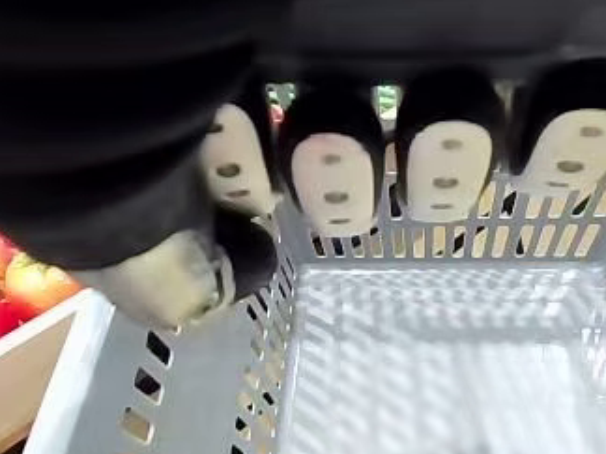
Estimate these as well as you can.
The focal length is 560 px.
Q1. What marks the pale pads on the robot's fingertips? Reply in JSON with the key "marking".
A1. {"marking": "small dark oval spots"}

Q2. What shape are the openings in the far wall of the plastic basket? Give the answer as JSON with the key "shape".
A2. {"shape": "slanted elongated slots"}

Q3. Report the depth value at the spot @ (586,0).
A3. roughly 2.6 in

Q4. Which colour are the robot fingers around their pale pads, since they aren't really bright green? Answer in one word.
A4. Black

